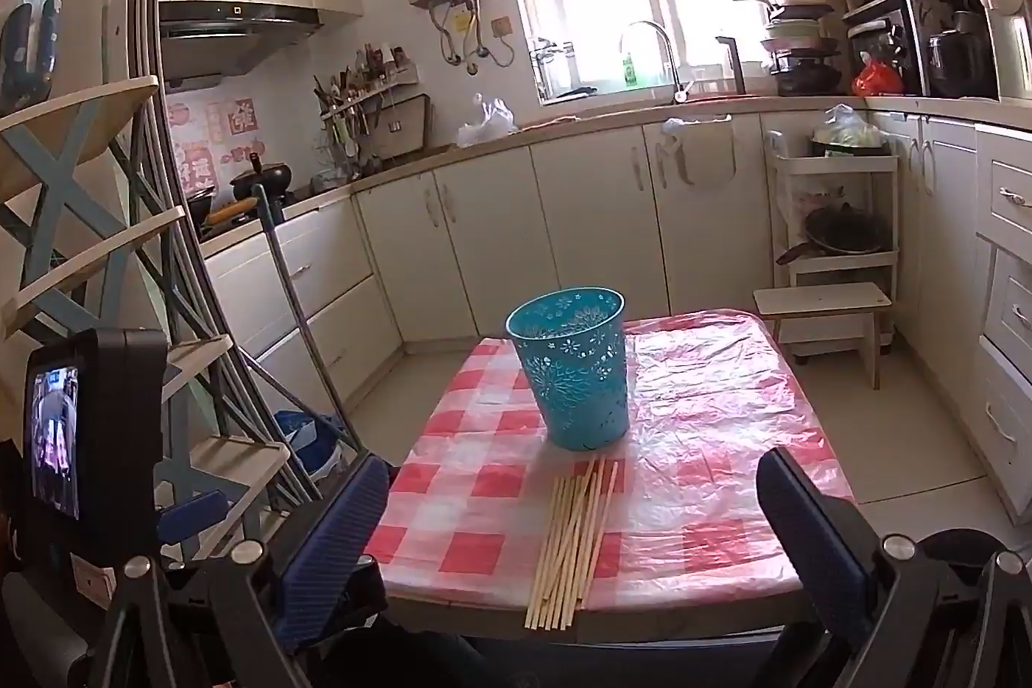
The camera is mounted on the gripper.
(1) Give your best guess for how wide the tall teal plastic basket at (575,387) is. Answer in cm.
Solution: Approximately 11.0 cm.
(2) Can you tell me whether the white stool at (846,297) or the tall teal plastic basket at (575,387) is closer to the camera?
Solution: The tall teal plastic basket.
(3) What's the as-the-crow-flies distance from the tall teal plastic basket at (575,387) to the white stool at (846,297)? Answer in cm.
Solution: Approximately 95.1 cm.
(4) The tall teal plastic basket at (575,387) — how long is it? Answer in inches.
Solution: Approximately 7.6 in.
